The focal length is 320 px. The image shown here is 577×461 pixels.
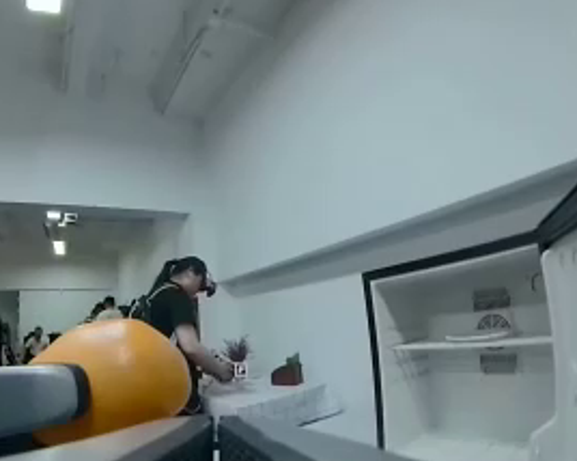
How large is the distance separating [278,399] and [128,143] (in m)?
2.36

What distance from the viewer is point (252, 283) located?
2404mm

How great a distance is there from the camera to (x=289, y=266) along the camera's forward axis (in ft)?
6.88

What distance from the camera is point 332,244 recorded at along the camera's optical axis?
1708mm

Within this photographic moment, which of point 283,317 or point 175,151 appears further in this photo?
point 175,151

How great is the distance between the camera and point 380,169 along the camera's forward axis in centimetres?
150.0

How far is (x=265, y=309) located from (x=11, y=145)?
2.38 metres

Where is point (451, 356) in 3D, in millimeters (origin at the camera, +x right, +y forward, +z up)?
(423, 784, -307)

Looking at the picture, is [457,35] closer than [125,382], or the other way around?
[125,382]

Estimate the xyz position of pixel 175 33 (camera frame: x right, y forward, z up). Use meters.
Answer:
(-0.793, 2.216, 1.535)

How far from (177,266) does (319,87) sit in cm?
127.7

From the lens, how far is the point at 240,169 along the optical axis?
8.108 feet

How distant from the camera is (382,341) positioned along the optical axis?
72.7 centimetres

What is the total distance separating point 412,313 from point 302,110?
4.770 feet

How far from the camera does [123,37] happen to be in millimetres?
2101

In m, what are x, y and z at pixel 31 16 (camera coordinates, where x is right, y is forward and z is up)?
(-1.754, 1.689, 1.650)

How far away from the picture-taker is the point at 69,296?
14.174 feet

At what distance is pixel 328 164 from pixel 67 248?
15.308 feet

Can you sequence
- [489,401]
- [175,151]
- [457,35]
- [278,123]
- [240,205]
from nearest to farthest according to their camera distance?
[489,401] → [457,35] → [278,123] → [240,205] → [175,151]

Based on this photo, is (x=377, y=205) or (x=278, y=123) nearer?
(x=377, y=205)

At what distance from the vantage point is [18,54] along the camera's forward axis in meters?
1.94

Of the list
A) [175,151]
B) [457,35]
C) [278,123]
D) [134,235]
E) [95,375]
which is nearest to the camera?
[95,375]

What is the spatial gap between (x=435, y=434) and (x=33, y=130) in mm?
3088
